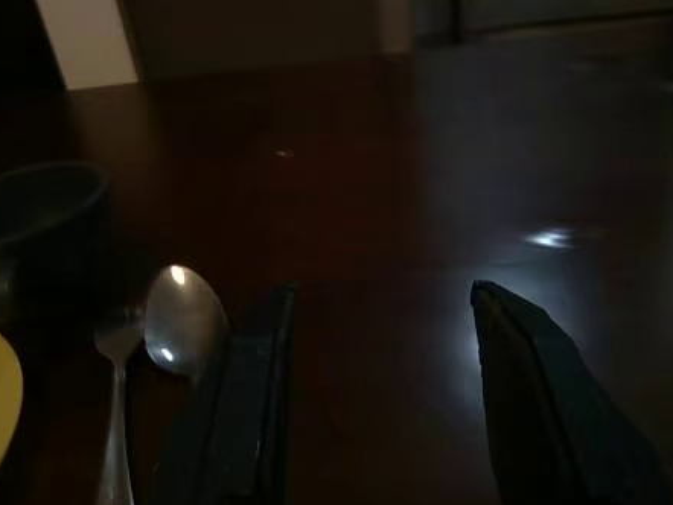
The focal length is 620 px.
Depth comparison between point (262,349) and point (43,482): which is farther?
Point (43,482)
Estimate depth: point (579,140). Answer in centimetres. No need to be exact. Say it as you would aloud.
Forty-four centimetres
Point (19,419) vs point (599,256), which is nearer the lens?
Point (19,419)
